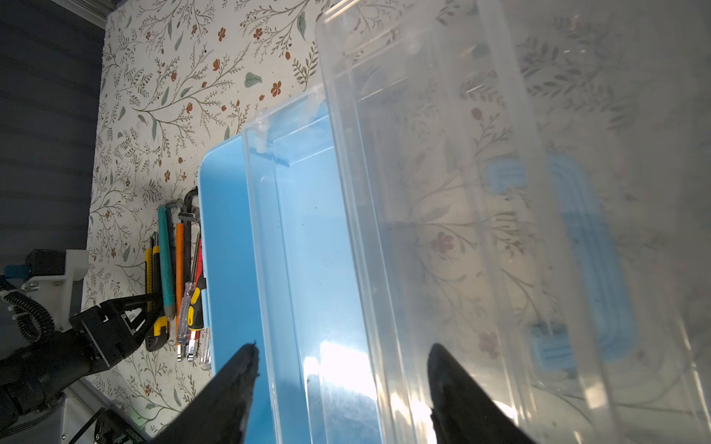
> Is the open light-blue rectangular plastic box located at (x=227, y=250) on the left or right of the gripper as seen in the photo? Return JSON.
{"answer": "left"}
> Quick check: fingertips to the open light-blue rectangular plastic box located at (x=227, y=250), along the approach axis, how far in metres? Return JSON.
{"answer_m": 0.137}
